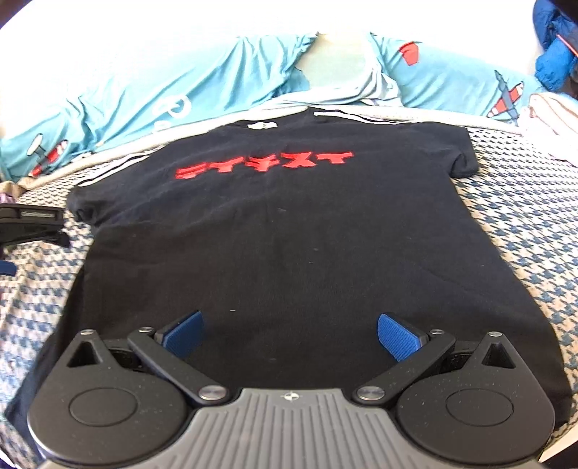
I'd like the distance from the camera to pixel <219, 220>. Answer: 247 millimeters
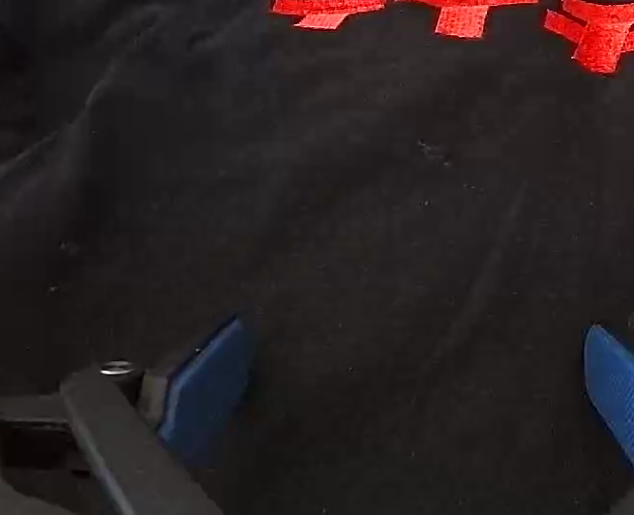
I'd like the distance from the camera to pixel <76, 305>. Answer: 180 millimeters
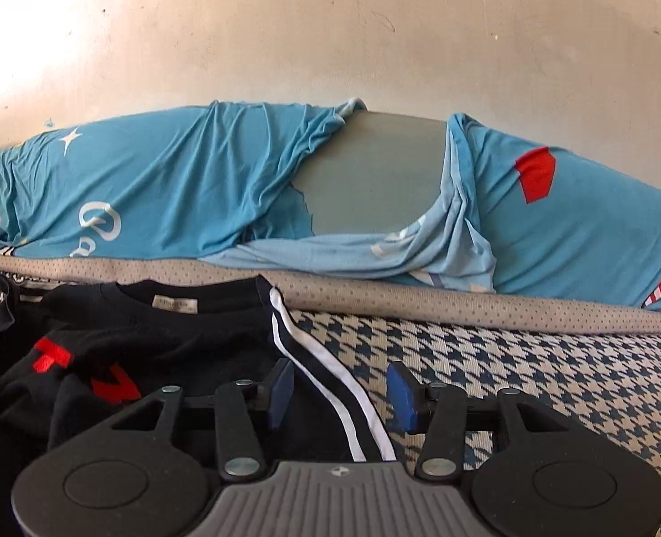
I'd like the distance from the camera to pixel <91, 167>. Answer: 315 millimeters
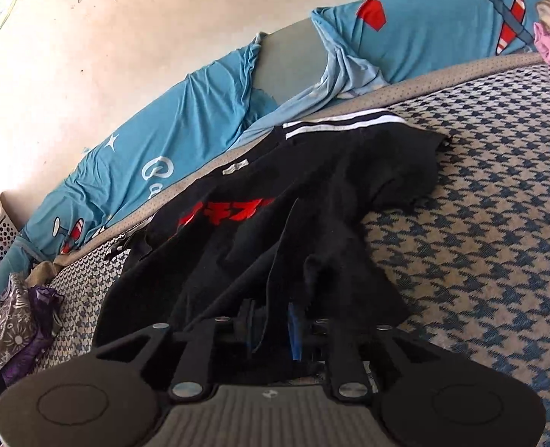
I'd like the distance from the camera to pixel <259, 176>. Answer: 372 millimeters
